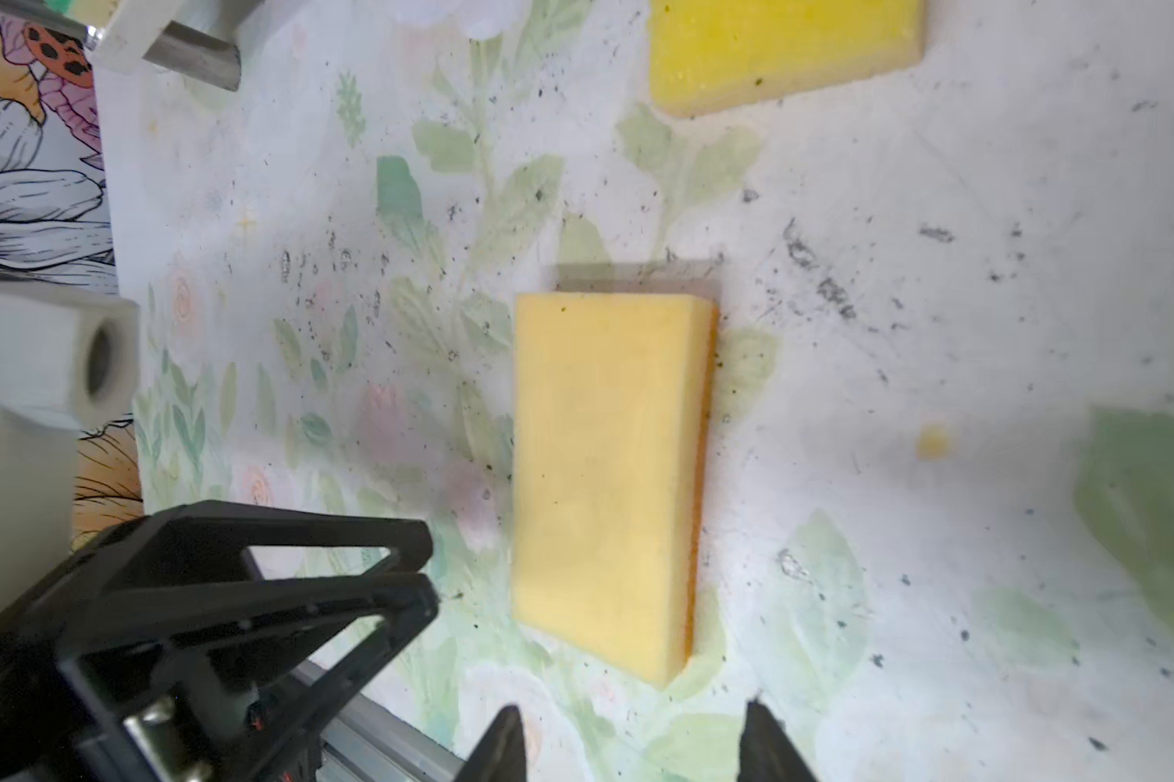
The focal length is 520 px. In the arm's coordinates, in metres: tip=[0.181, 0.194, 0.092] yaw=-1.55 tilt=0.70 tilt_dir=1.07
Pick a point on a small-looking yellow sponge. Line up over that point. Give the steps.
Small-looking yellow sponge: pixel (779, 17)
Where the gripper would land: (786, 575)
Gap right in the picture: about 0.000 m
Gap up in the picture: about 0.140 m
Picture right, in the arm's axes = (cos(yaw), sin(yaw)) = (cos(-1.55), sin(-1.55)) = (0.021, -1.000)
Picture up, in the arm's axes = (-sin(yaw), cos(yaw)) = (1.000, 0.021)
Move = gap right * picture right + gap up * picture up = 0.000 * (0.021, -1.000) + 0.140 * (1.000, 0.021) = (0.140, 0.003) m
Target = tip + move = (0.181, 0.194) + (0.140, 0.003) = (0.321, 0.197) m
Length of the move = sqrt(0.140^2 + 0.003^2) = 0.140 m
Lined up already (within 0.02 m)? 0.140 >= 0.02, so no
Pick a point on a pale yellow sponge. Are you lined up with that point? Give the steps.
Pale yellow sponge: pixel (612, 355)
Where the gripper would land: (786, 575)
Gap right in the picture: about -0.051 m
Gap up in the picture: about 0.063 m
Picture right, in the arm's axes = (cos(yaw), sin(yaw)) = (cos(-1.55), sin(-1.55)) = (0.021, -1.000)
Picture up, in the arm's axes = (-sin(yaw), cos(yaw)) = (1.000, 0.021)
Move = gap right * picture right + gap up * picture up = -0.051 * (0.021, -1.000) + 0.063 * (1.000, 0.021) = (0.062, 0.052) m
Target = tip + move = (0.181, 0.194) + (0.062, 0.052) = (0.243, 0.246) m
Length of the move = sqrt(0.062^2 + 0.052^2) = 0.081 m
Lined up (within 0.02 m)? 0.081 >= 0.02, so no
